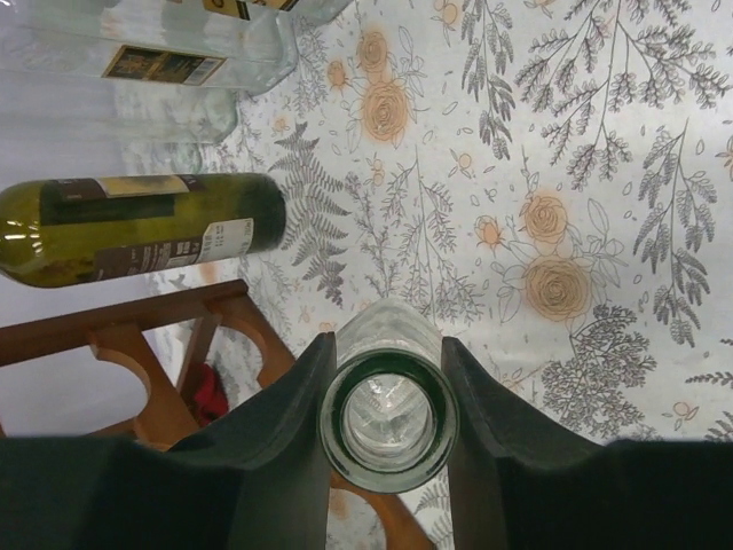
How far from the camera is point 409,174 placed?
0.345m

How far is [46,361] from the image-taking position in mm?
637

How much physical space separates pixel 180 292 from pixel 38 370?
0.292 metres

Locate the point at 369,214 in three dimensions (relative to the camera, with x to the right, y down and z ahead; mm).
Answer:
(3, -46, 379)

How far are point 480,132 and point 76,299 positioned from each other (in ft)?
1.904

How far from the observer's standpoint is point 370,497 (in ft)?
1.347

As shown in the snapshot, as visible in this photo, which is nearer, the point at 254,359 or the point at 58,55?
the point at 58,55

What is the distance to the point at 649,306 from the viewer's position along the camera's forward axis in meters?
0.248

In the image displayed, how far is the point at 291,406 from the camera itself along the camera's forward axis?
90mm

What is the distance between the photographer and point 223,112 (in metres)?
0.467

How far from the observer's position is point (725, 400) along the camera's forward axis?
0.756ft

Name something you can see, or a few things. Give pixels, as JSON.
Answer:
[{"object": "clear glass wine bottle", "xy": [391, 418]}]

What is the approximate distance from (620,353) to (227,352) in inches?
17.20

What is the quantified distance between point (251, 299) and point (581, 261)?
13.66 inches

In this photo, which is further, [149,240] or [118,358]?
[118,358]

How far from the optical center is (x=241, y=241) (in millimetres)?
425

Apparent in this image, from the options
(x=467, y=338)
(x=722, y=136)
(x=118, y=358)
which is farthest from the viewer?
(x=118, y=358)

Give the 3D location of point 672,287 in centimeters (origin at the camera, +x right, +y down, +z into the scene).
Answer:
(15.6, 0.6, 23.9)
